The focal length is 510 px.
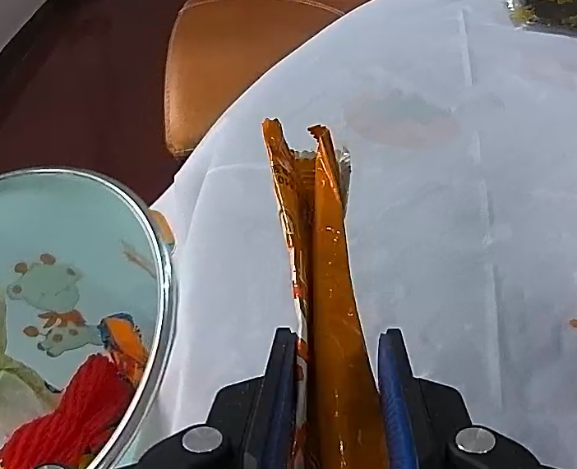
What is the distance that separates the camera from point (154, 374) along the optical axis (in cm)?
18.4

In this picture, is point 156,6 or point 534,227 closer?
point 534,227

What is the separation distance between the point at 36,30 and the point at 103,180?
6.984 feet

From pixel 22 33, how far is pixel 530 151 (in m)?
2.172

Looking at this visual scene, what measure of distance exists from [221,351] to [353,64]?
0.676 ft

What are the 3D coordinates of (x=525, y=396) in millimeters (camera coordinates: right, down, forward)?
(82, 58, 158)

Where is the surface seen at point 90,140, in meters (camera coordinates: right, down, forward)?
(-0.584, -0.272, 1.396)

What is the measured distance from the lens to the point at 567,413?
0.497 ft

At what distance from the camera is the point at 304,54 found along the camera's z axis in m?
0.323

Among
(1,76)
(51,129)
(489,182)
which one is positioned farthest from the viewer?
(1,76)

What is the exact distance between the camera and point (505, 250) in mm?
204

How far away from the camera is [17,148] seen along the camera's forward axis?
1.414 m

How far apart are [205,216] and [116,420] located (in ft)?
0.521

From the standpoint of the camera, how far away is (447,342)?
175mm

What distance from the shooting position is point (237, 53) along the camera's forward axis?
2.728 ft

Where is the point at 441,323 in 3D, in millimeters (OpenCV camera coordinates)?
(57, 33, 181)

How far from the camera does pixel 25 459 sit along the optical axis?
251 millimetres

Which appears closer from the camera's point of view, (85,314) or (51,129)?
(85,314)

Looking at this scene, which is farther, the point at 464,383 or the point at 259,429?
the point at 464,383

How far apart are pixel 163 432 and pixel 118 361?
16.8 cm

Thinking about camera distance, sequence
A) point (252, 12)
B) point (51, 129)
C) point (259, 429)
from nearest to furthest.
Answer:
point (259, 429), point (252, 12), point (51, 129)

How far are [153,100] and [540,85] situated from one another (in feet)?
4.537

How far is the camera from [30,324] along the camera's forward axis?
0.354 m
